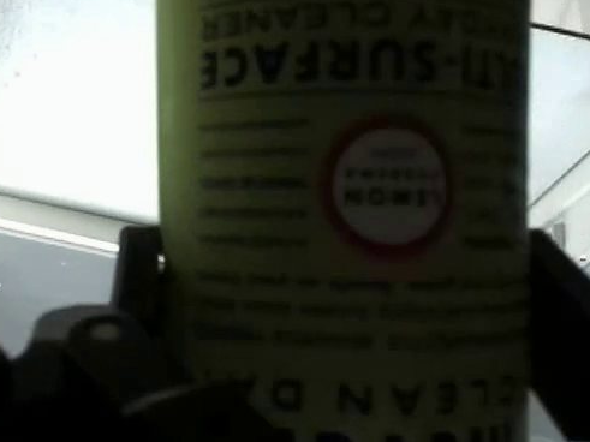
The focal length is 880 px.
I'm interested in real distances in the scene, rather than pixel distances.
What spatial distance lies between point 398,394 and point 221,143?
44 millimetres

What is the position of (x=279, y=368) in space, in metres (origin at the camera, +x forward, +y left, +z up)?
(0.129, 0.003, -0.021)

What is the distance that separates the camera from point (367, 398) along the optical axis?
12.8cm

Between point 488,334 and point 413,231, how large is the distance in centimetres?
2.0

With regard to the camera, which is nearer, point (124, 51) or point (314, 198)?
point (314, 198)

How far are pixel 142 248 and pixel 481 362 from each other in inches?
2.21

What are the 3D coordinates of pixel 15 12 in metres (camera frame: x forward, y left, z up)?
(0.506, 0.167, 0.125)

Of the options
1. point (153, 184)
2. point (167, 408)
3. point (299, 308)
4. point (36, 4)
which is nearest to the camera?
point (167, 408)

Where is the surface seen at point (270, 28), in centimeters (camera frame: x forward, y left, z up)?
(13.0, 0.4, 2.9)

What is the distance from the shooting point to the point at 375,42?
0.424ft

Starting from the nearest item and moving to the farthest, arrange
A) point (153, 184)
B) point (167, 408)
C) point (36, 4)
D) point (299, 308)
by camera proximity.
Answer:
point (167, 408) → point (299, 308) → point (36, 4) → point (153, 184)

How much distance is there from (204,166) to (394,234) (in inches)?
1.21

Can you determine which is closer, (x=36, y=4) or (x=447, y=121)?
(x=447, y=121)

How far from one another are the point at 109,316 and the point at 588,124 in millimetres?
495

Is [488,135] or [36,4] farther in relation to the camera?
[36,4]

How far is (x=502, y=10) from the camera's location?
5.51 inches

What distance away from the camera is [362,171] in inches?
5.07

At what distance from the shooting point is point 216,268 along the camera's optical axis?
0.134 m

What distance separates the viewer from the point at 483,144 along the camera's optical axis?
0.447 feet

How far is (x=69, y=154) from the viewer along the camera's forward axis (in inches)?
25.35

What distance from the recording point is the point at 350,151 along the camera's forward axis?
0.129 meters

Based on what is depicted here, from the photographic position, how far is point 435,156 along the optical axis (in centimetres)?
13.1

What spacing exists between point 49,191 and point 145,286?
585mm
